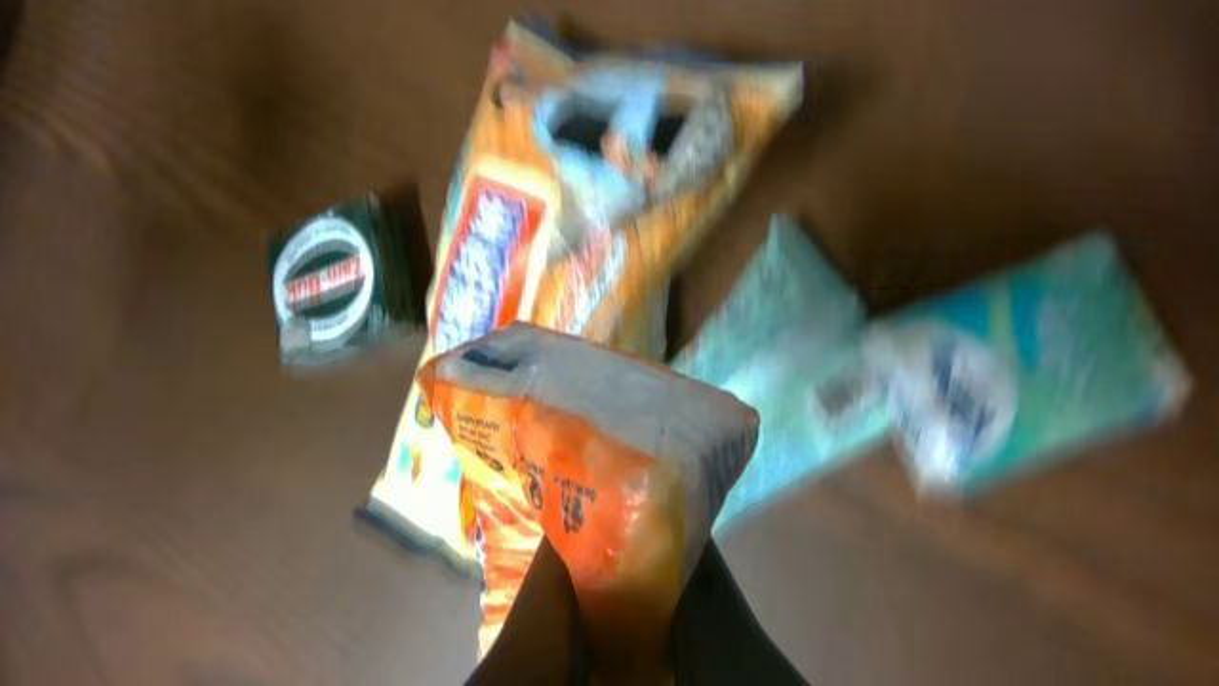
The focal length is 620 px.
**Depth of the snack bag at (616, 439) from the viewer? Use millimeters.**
76 millimeters.

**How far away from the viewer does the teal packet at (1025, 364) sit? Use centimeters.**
17.6 centimeters.

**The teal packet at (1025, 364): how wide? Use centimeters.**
7.7 centimeters.

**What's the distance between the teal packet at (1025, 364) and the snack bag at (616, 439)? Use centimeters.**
15.6 centimeters.

